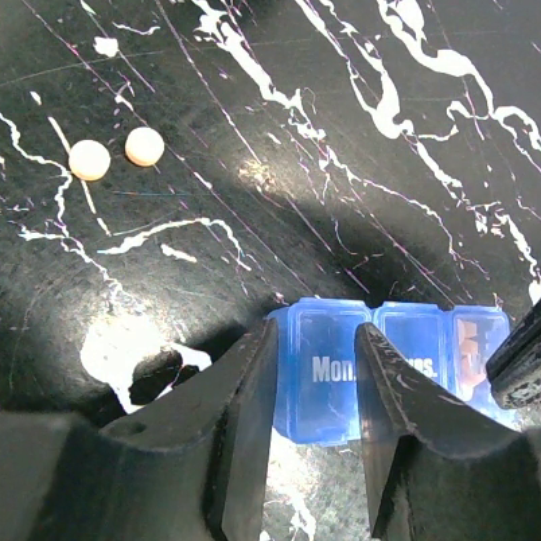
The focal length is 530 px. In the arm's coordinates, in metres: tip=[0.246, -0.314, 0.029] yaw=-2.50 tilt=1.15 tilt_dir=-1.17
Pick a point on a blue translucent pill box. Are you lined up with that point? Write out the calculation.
Blue translucent pill box: pixel (448, 345)
Where the gripper would land if lowered vertically: (314, 336)
Offset right in the image: about 0.046 m
Offset up in the image: about 0.000 m
Image right, in the arm's axes = (cos(yaw), sin(yaw)) = (cos(-2.50), sin(-2.50)) = (-0.801, -0.598)
Image up, in the arm's axes = (-sin(yaw), cos(yaw)) = (0.598, -0.801)
Move = offset right * image right + offset up * image up = 0.046 * (-0.801, -0.598) + 0.000 * (0.598, -0.801) = (-0.037, -0.028) m
Goal = tip + move = (0.246, -0.314) + (-0.037, -0.028) = (0.209, -0.342) m
Length of the move = sqrt((-0.037)^2 + (-0.028)^2) = 0.046 m
Lined up (within 0.02 m)? 0.046 >= 0.02, so no
